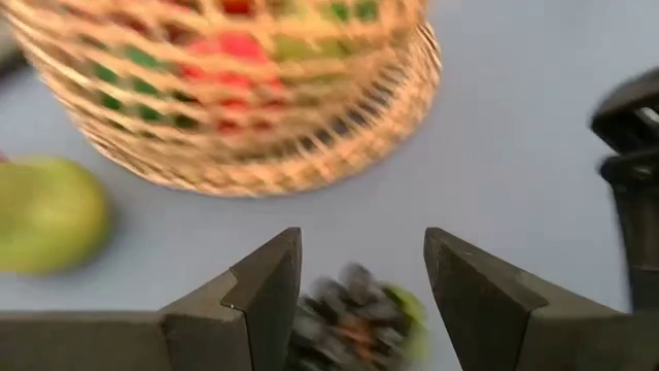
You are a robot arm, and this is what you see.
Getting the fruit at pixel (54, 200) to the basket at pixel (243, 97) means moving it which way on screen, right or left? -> right
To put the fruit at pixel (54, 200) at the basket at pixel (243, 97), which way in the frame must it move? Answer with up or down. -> up
